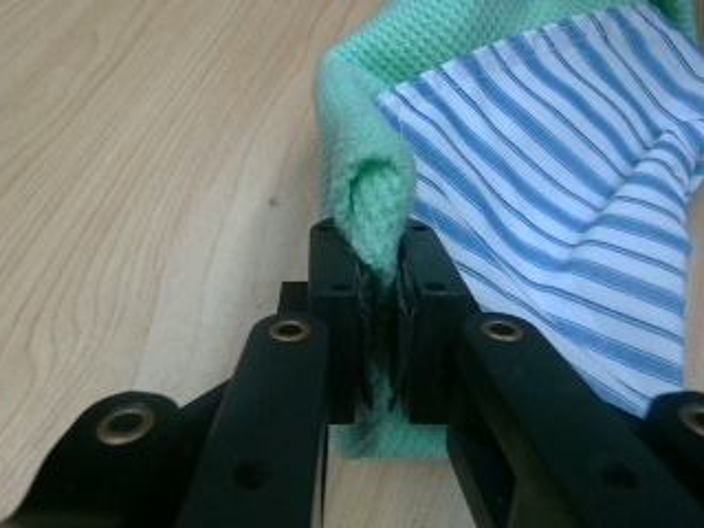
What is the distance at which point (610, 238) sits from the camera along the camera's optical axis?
0.123 metres

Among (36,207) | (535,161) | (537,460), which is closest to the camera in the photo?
(537,460)

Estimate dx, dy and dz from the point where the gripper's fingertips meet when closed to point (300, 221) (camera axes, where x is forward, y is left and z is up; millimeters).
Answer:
(61, 25, 18)

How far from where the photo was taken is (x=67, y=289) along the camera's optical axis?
0.527 ft

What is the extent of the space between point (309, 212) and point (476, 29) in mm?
81

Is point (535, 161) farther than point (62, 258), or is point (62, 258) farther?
point (62, 258)

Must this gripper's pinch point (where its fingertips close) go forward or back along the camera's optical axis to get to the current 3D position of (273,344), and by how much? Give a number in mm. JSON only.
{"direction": "back", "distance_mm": 44}

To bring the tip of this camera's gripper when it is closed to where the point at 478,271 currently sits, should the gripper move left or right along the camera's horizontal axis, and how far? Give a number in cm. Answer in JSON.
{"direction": "right", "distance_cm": 2.3}

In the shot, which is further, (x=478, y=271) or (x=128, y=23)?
(x=128, y=23)

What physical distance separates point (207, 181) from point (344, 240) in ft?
0.339

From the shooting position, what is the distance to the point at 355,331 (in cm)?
7.9

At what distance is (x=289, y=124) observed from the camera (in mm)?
194

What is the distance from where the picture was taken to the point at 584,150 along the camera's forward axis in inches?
5.39

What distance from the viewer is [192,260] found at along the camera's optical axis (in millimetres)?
166

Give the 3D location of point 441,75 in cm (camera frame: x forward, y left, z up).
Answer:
(12.4, -2.3, 4.9)

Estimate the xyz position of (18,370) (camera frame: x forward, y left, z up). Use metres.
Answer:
(0.147, 0.106, -0.034)

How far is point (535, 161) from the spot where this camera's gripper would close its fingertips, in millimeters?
56

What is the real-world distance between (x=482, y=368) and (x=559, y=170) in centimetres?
9.1

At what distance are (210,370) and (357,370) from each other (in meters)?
0.082

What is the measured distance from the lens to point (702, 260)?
166mm

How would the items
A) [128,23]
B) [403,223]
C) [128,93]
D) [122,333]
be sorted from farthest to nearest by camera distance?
[128,23], [128,93], [122,333], [403,223]

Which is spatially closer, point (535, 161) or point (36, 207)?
point (535, 161)

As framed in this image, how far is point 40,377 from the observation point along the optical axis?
0.147 meters

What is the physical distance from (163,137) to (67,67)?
6.7 cm

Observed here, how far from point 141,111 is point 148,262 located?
74mm

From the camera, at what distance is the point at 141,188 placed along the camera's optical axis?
0.590 ft

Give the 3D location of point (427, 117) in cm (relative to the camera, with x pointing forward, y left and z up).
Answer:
(11.9, -1.9, 3.6)
